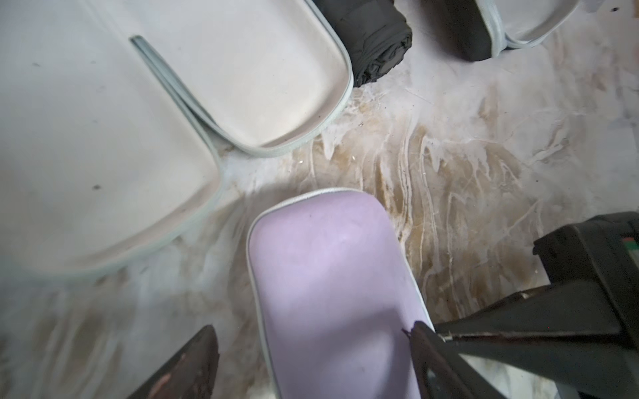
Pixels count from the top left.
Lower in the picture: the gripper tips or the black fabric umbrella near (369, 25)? The gripper tips.
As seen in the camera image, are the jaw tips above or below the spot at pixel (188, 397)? Above.
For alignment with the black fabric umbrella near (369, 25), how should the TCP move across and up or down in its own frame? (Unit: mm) 35 millimeters right and 121 millimeters up.
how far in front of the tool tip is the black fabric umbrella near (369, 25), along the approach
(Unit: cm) Roughly 11.6 centimeters.
